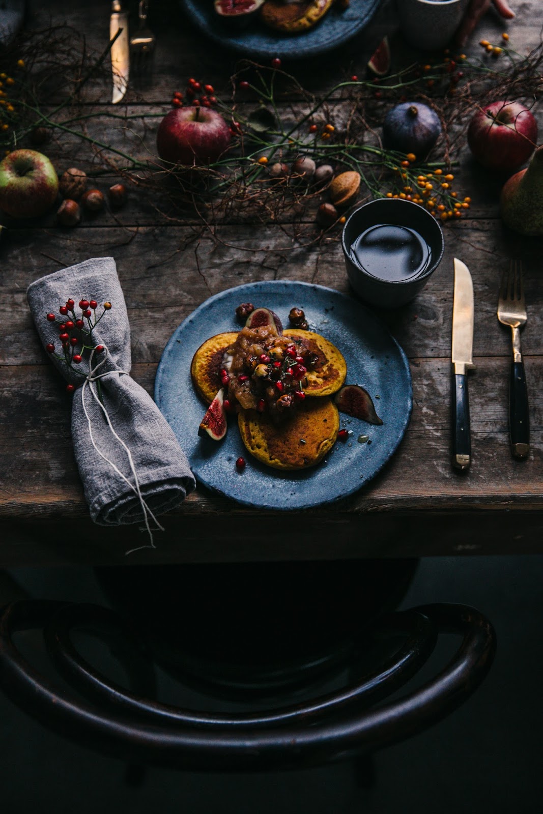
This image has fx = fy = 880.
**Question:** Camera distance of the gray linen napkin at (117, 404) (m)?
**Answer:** 0.824 m from the camera.

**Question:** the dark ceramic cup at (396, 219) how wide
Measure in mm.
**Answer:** It's about 103 mm across.

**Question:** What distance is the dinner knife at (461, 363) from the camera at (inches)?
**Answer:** 34.6 in or so.

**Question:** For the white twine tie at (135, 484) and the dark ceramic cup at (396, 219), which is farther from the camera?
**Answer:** My answer is the dark ceramic cup.

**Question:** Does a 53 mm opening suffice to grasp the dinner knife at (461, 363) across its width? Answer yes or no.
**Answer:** Yes.

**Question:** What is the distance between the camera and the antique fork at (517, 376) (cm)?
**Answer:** Estimated at 86.7 cm.

